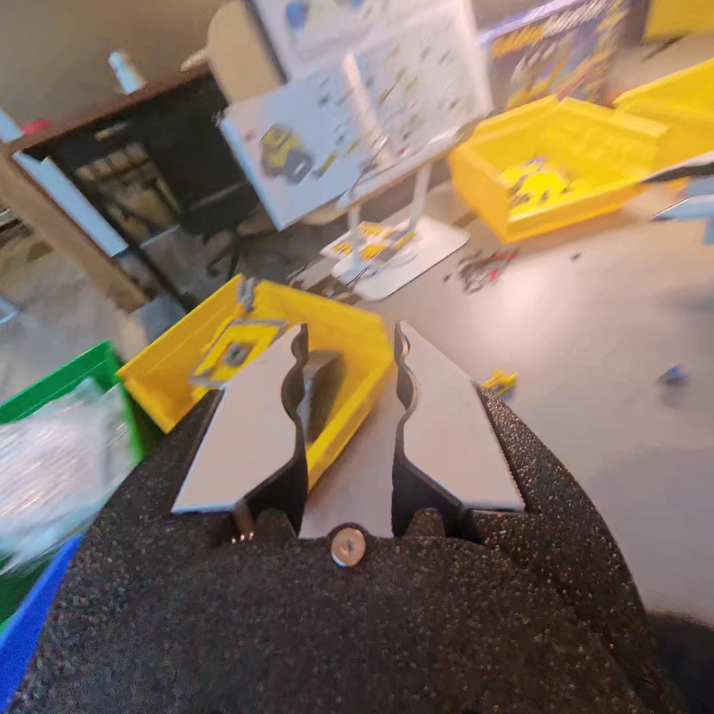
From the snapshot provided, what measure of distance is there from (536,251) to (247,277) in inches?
77.65

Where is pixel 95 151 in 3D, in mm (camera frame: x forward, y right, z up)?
(1191, -1041, 818)

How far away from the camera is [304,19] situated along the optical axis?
13.67 inches

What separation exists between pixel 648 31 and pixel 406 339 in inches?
49.82

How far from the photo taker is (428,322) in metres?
0.447

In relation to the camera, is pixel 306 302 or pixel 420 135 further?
pixel 420 135

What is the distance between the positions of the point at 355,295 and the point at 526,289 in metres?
0.267

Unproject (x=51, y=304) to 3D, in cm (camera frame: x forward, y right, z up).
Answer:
(275.9, -281.7, 48.5)

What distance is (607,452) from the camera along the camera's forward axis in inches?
11.04

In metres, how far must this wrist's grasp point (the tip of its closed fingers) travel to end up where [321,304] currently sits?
0.234

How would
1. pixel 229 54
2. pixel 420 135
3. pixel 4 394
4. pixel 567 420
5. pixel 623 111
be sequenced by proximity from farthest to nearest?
1. pixel 4 394
2. pixel 623 111
3. pixel 420 135
4. pixel 229 54
5. pixel 567 420

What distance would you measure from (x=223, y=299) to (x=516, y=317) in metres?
0.431

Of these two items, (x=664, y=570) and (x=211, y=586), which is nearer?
(x=211, y=586)

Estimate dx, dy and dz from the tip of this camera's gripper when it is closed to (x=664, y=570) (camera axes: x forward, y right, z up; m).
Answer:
(0.070, 0.228, -0.173)

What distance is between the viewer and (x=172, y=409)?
42.4cm

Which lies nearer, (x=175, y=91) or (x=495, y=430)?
(x=495, y=430)

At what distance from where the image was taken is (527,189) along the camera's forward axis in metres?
0.591

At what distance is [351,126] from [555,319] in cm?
35.9

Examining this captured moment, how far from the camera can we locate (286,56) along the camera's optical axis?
348 mm

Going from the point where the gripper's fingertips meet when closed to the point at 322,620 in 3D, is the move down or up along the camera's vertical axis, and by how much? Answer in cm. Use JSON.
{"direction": "down", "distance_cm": 5.3}

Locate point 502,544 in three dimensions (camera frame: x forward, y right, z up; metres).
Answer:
(0.056, 0.027, -0.035)

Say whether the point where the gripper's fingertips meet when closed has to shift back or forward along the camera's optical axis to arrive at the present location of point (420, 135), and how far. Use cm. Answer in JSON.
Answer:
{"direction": "forward", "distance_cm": 27.2}

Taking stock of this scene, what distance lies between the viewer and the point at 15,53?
218.2 cm

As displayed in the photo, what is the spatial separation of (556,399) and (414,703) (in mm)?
354

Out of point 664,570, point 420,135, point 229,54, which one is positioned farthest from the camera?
point 420,135

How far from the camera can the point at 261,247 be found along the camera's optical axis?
2.277 meters

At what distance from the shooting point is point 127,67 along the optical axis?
1.227 meters
